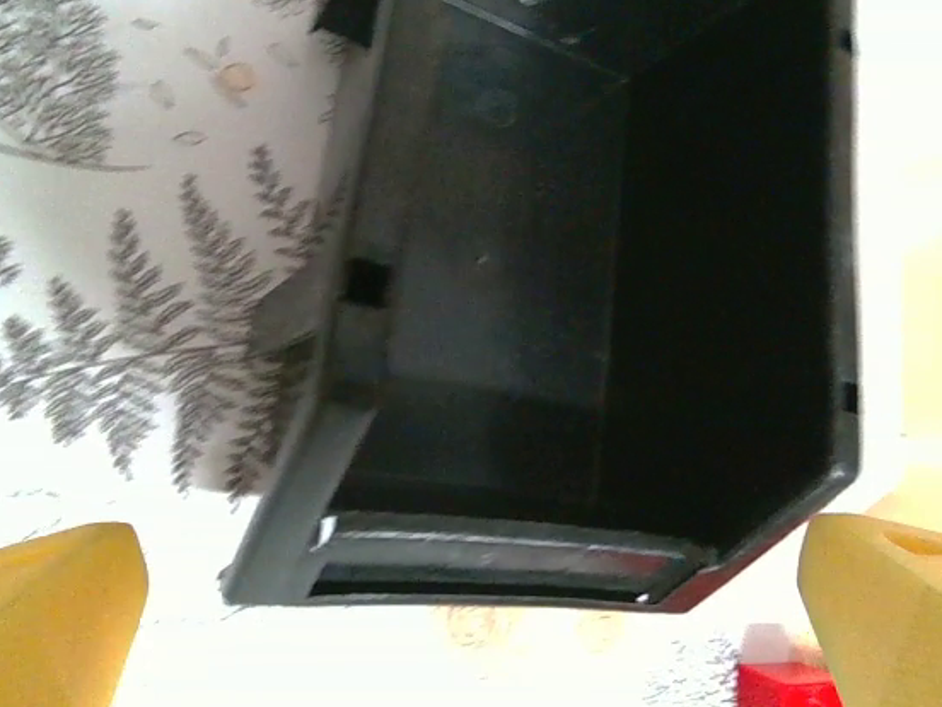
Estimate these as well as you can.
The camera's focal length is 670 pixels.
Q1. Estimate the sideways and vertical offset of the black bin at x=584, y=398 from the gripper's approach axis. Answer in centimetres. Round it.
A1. It's 4 centimetres to the right and 4 centimetres down in the gripper's frame.

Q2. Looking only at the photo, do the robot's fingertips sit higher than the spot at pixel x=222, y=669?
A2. Yes.

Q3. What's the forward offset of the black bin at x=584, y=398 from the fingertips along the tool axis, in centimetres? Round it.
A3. Estimated 10 centimetres.

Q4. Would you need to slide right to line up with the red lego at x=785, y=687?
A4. Yes.

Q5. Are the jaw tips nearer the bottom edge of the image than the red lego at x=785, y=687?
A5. No.

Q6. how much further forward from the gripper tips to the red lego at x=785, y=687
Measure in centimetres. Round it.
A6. That'd be 6 centimetres.

